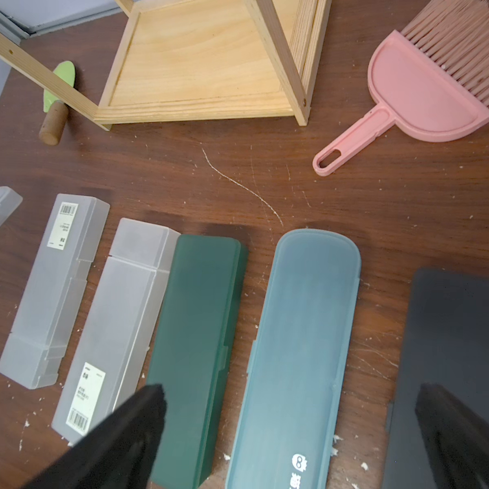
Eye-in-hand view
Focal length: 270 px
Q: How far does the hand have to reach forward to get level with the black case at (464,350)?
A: The black case at (464,350): 69 mm.
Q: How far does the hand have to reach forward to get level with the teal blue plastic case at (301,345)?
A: The teal blue plastic case at (301,345): 103 mm.
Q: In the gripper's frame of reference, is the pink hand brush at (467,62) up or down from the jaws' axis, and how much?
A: The up/down offset of the pink hand brush at (467,62) from the tool axis, in the end effector's frame, is 115 mm up.
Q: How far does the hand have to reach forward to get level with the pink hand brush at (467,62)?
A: The pink hand brush at (467,62): 218 mm.
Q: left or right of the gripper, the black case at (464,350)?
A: That's right.
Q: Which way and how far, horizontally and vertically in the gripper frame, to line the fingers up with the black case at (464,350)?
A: To center the black case at (464,350) on the tool axis, the gripper moves 120 mm to the right and 49 mm down.
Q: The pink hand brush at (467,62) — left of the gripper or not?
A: no
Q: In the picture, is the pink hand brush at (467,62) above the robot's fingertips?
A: Yes.
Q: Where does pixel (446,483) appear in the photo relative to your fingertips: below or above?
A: Pixel (446,483) appears below the fingertips in the photo.
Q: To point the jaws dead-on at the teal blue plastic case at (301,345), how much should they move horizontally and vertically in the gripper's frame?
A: Move the gripper 18 mm to the right and 79 mm down.
